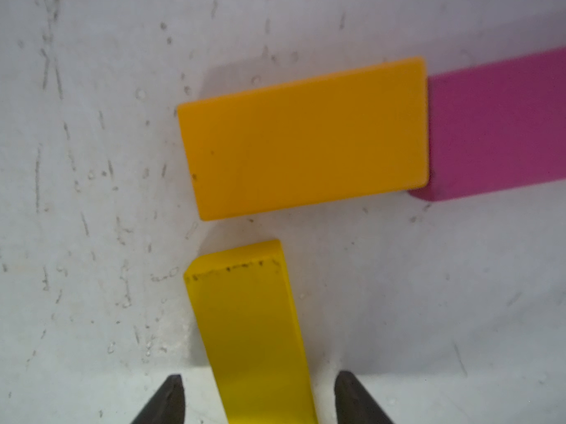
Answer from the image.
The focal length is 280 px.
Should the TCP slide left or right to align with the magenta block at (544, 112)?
Right
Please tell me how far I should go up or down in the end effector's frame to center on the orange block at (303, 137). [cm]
Up by 7.6cm
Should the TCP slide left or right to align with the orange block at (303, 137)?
Right
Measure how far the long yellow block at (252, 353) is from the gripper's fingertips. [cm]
Approx. 1.7cm
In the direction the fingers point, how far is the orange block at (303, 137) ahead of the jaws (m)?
Approx. 0.010m
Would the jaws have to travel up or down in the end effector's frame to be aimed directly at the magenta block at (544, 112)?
Up
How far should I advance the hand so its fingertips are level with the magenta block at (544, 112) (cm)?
Approx. 0.8cm
